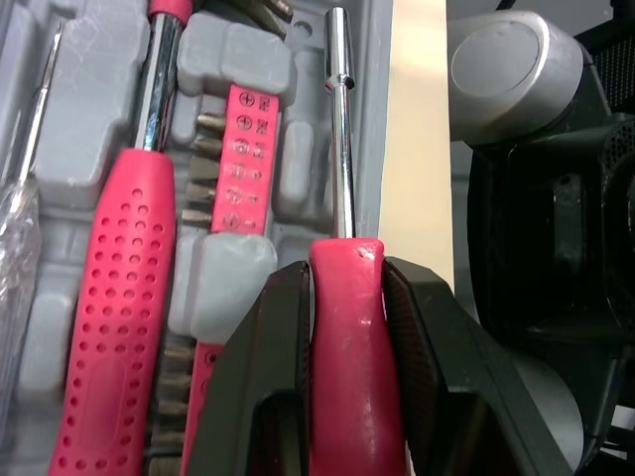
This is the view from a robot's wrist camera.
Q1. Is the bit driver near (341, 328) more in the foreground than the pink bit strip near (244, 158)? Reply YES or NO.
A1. YES

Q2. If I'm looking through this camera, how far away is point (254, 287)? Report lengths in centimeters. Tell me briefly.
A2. 11.2 cm from the camera.

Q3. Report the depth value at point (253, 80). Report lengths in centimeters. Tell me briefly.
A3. Roughly 12.1 cm.

